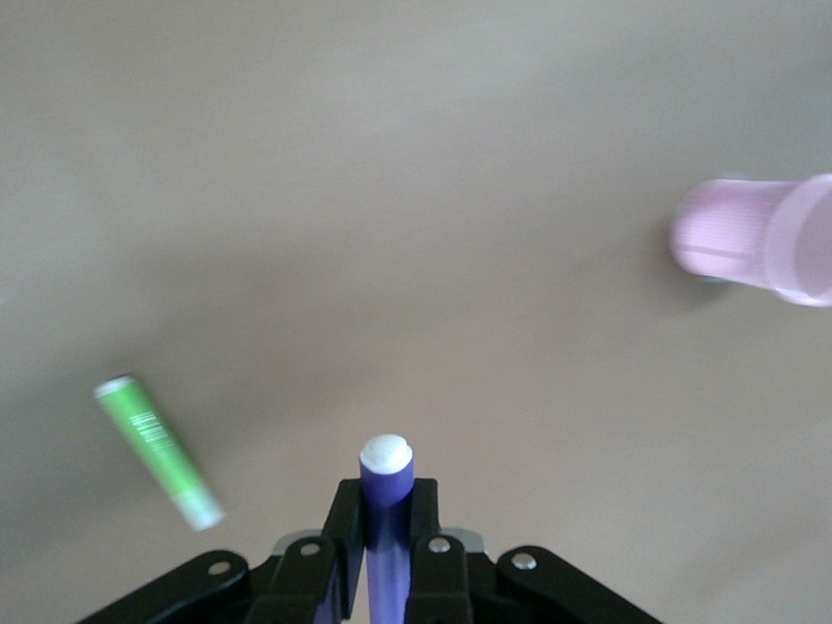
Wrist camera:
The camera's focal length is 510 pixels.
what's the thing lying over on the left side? it's a green marker with white ends.
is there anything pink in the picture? yes, there's a pink cup-like container.
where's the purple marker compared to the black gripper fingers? the purple marker is held between the two black gripper fingers.
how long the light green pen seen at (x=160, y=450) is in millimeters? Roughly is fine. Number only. 136
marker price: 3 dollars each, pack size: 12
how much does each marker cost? each marker costs 3 dollars.
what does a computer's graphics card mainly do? it mainly handles rendering the images shown on the screen.
